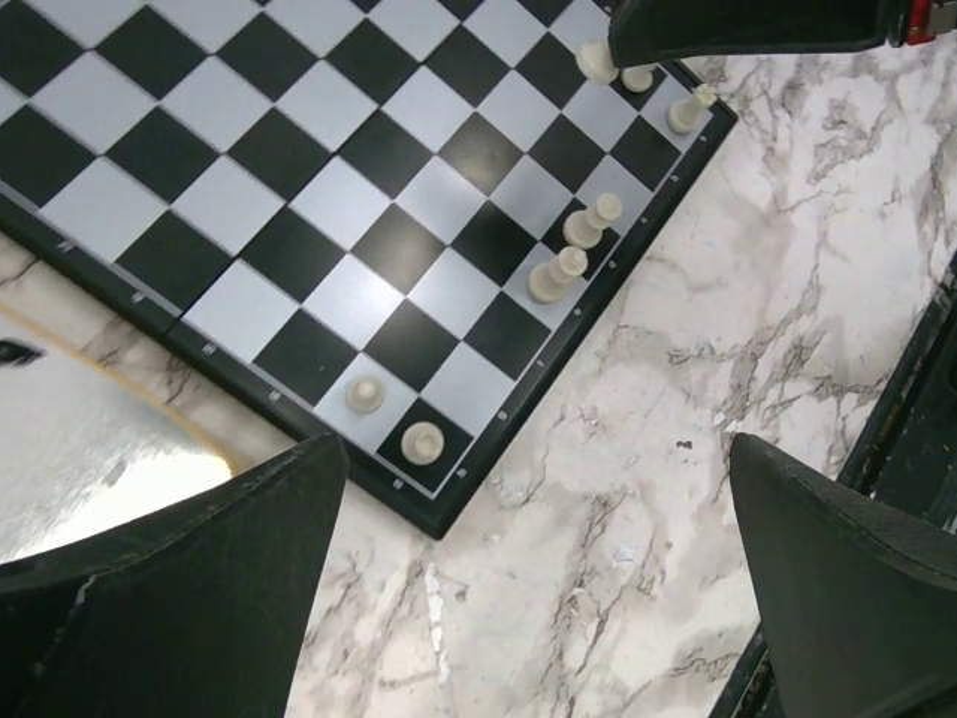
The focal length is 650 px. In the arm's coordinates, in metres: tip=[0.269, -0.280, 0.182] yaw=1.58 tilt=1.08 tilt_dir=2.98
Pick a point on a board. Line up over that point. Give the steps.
Board: pixel (298, 171)
Going straight down, the gripper lands at: (442, 467)
Gap right in the image: about -0.069 m
Gap up in the image: about 0.128 m
Image right, in the arm's axes = (cos(yaw), sin(yaw)) = (cos(1.58), sin(1.58)) = (-0.009, 1.000)
Image up, in the arm's axes = (-sin(yaw), cos(yaw)) = (-1.000, -0.009)
Move = gap right * image right + gap up * image up = -0.069 * (-0.009, 1.000) + 0.128 * (-1.000, -0.009) = (-0.127, -0.070) m
Target = tip + move = (0.269, -0.280) + (-0.127, -0.070) = (0.142, -0.350) m
Length of the move = sqrt((-0.127)^2 + (-0.070)^2) = 0.145 m
Already lined up (within 0.02 m)? 0.145 >= 0.02, so no
